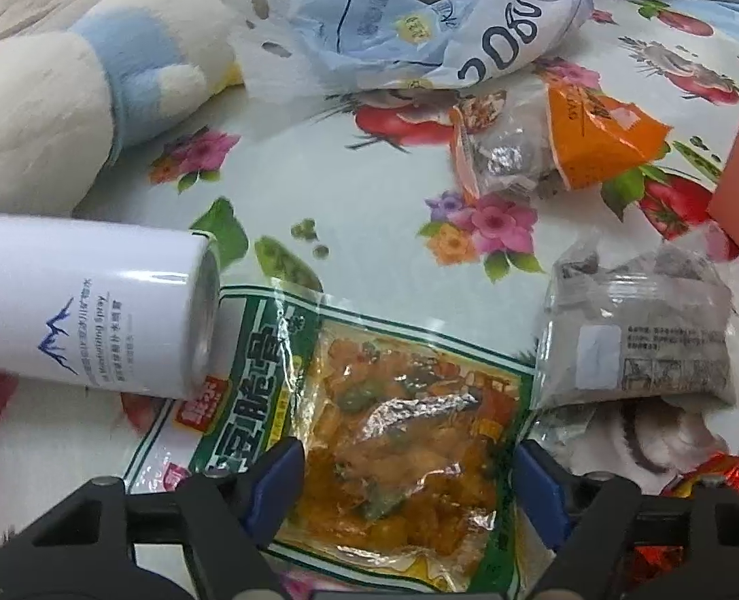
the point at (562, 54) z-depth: 34.2 centimeters
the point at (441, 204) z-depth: 23.5 centimeters
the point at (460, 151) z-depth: 23.9 centimeters
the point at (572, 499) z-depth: 9.3 centimeters
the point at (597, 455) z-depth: 15.7 centimeters
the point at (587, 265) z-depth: 17.6 centimeters
